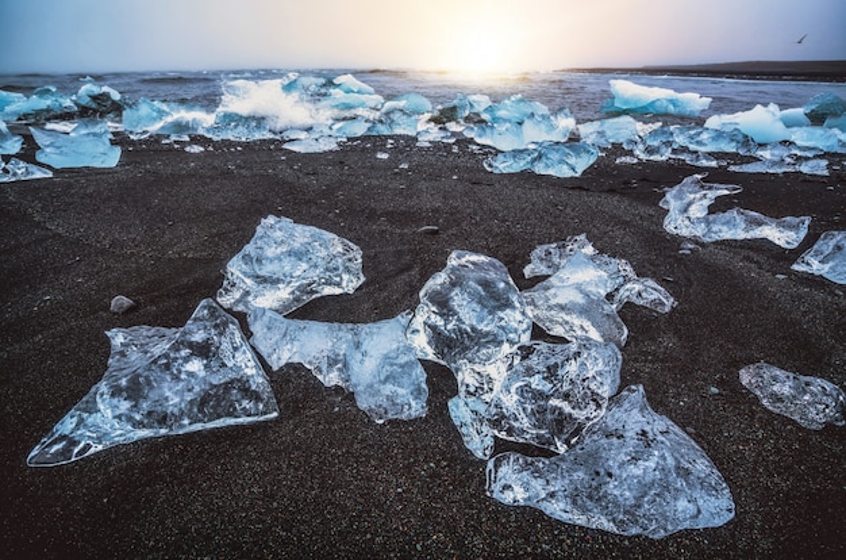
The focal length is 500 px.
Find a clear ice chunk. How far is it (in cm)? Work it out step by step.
Position in the image: (165, 388)
Edges: (27, 459), (252, 351)
Apparent span = sqrt((252 - 27)^2 + (459 - 351)^2) = 250 px
Physical span: about 44.6 cm
Distance from the camera = focal length * physical span / apparent span = 500 * 44.6 / 250 = 89.2 cm
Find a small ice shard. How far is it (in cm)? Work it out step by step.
Position in the image: (619, 475)
Edges: (487, 472), (725, 480)
Apparent span = sqrt((725 - 487)^2 + (480 - 472)^2) = 238 px
Physical span: about 37.5 cm
Distance from the camera = focal length * physical span / apparent span = 500 * 37.5 / 238 = 78.8 cm
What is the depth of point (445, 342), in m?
1.003
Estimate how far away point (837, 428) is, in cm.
91.7
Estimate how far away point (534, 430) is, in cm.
86.1
